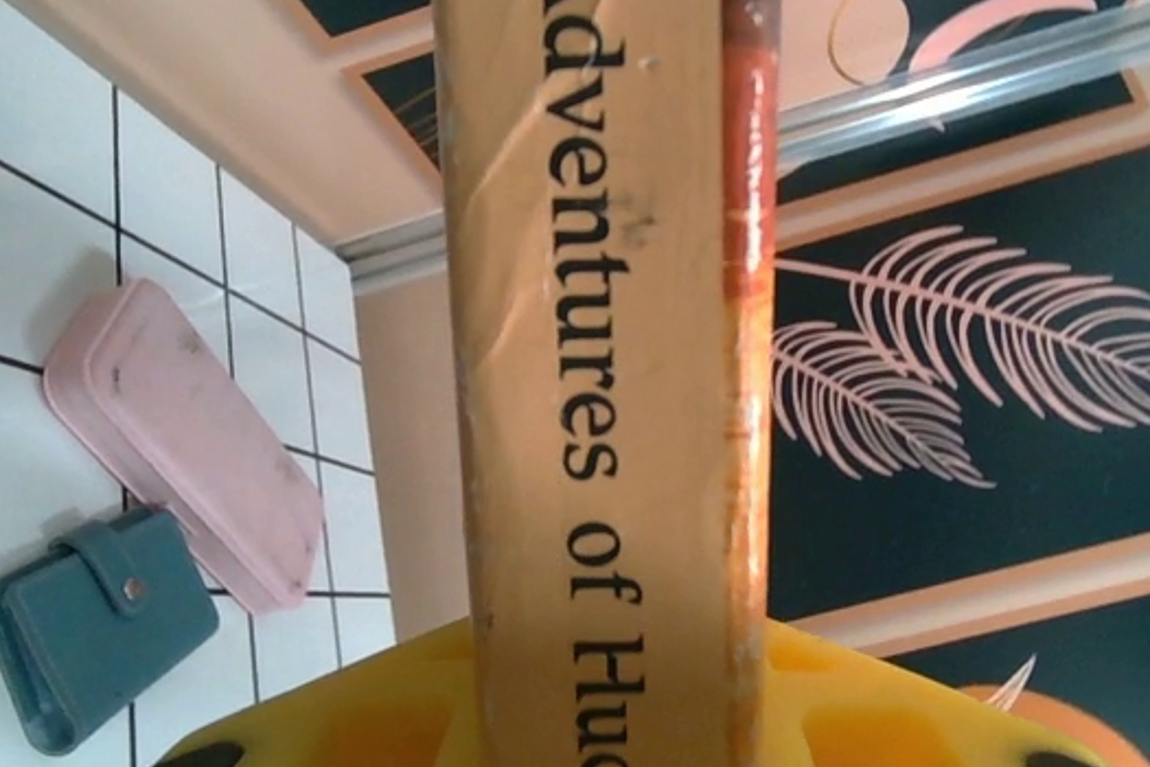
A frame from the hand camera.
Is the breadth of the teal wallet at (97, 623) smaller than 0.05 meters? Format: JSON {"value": false}
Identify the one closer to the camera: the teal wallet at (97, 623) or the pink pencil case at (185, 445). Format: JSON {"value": "teal wallet"}
